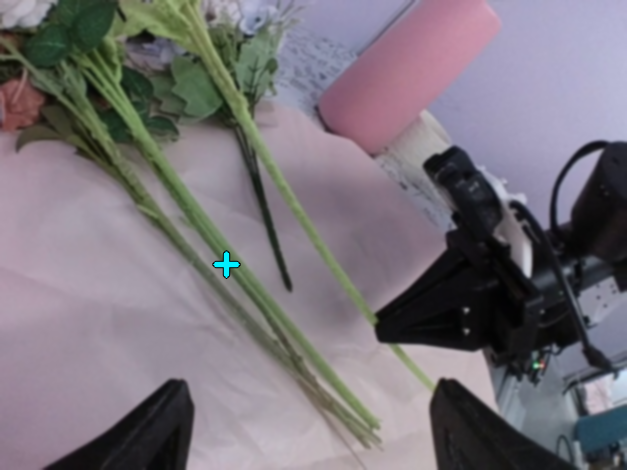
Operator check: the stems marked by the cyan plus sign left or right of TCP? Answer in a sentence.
In this image, the stems marked by the cyan plus sign sits on the gripper's left.
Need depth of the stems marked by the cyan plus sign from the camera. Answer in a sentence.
Along the camera's viewing axis, the stems marked by the cyan plus sign is 8.8 inches out.
